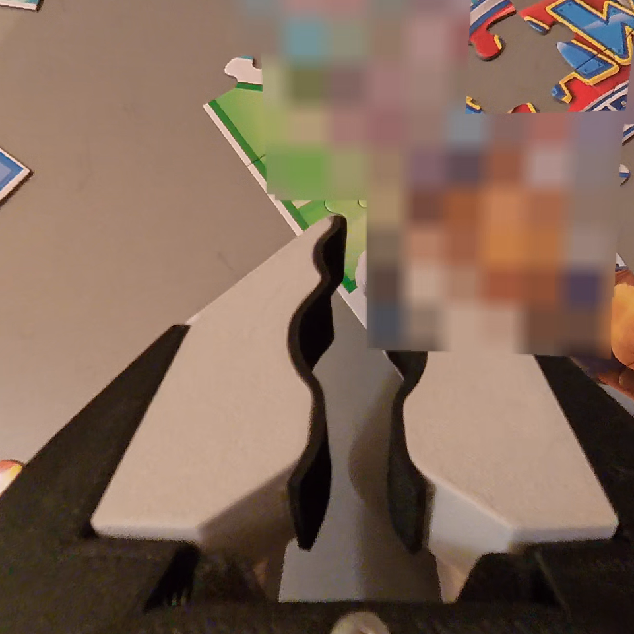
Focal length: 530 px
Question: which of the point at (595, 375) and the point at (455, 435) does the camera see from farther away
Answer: The point at (595, 375) is the farther one.

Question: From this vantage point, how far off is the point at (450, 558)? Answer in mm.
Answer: It's 75 millimeters away.

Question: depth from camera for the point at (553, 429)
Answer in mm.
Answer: Somewhere near 75 millimeters.

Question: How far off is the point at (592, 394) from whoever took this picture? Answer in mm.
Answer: It's roughly 80 millimeters from the lens.

